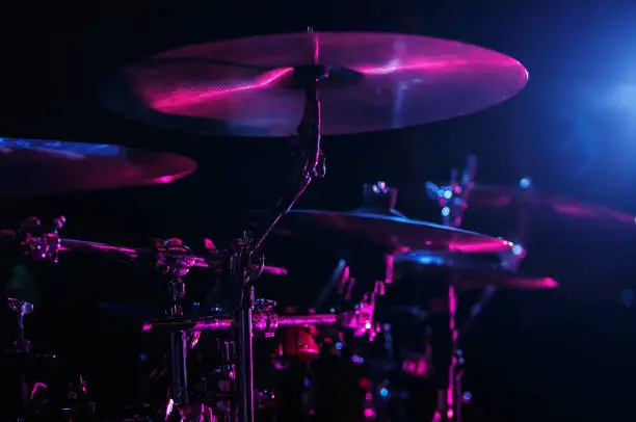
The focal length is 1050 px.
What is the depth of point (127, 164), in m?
1.353
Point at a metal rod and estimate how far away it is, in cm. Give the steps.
Position in the image: (231, 322)
Opposite edges: (143, 326), (339, 318)
Apparent span = sqrt((339 - 143)^2 + (326 - 318)^2) = 196 px
Actual span ≈ 25.0 cm
Distance = focal length * actual span / apparent span = 1050 * 25.0 / 196 = 133.9 cm
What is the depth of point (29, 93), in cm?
159.8
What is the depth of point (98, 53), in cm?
157.8
